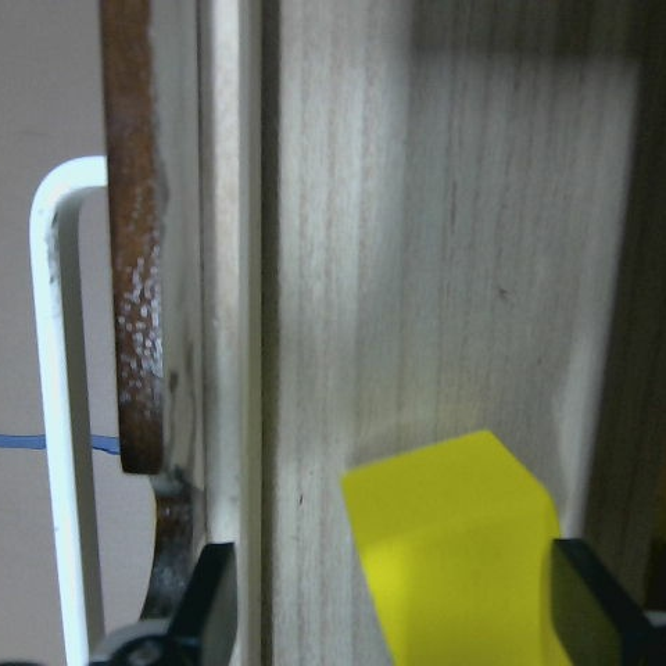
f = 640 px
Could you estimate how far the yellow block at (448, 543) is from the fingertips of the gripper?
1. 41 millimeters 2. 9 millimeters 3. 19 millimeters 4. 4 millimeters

3

